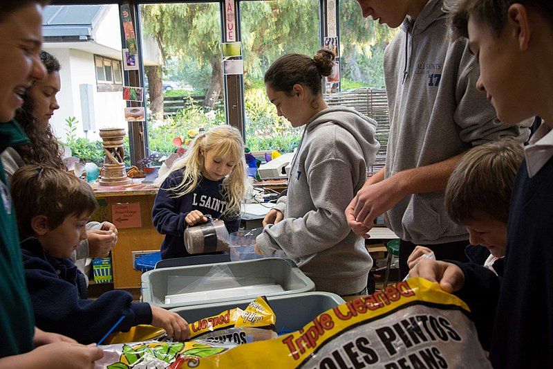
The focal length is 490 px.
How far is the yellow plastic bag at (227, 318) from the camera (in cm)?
115.2
